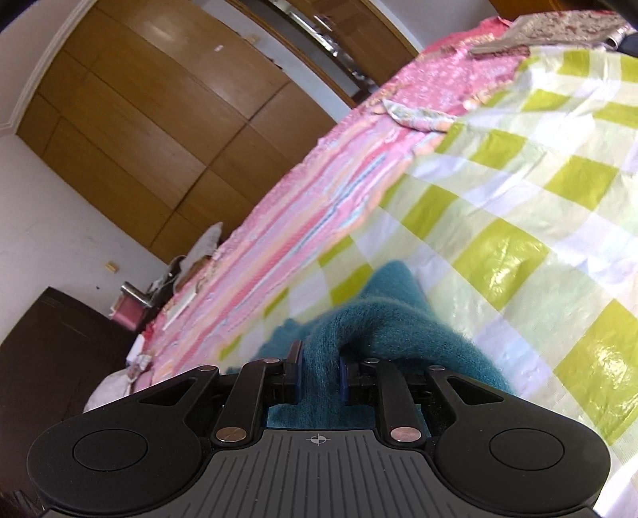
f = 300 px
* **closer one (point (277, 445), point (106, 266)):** Point (277, 445)
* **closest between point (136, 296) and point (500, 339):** Point (500, 339)
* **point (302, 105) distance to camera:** 183.2 cm
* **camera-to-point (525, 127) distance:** 23.3 cm
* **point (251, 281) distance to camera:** 58.3 cm
